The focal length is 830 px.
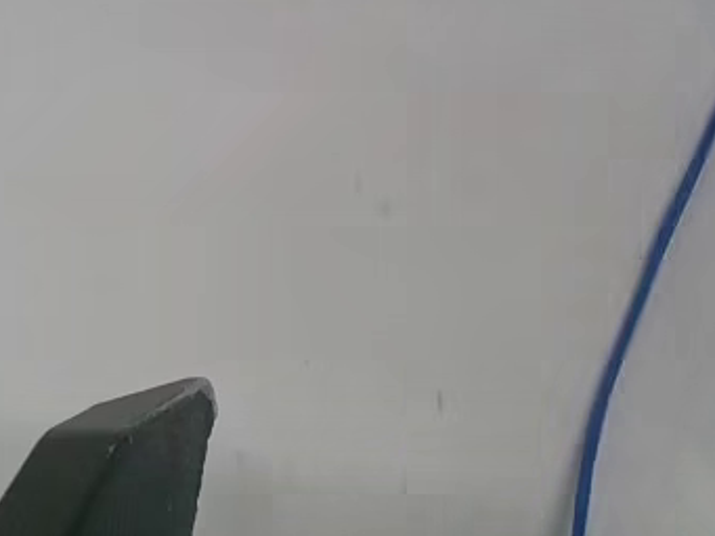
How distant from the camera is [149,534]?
0.257 ft

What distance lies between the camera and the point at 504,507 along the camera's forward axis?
0.471 feet

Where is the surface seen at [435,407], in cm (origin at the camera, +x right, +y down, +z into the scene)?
(1.5, 2.6, 15.3)

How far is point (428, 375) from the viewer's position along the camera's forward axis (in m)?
0.155

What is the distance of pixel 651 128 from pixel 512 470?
0.252 feet

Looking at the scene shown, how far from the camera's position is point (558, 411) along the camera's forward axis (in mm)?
149

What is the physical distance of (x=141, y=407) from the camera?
8.7cm

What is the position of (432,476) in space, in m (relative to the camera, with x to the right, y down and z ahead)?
(0.014, 0.038, 0.149)

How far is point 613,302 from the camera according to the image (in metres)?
0.156

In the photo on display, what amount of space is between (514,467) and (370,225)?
0.184ft

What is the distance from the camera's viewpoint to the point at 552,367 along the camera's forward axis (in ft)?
0.497

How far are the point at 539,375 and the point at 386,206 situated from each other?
46mm

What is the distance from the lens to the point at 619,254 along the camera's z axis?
15.9 centimetres

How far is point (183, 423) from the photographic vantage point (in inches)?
3.64

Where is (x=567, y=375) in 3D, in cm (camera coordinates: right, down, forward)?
(3.9, 2.0, 15.1)
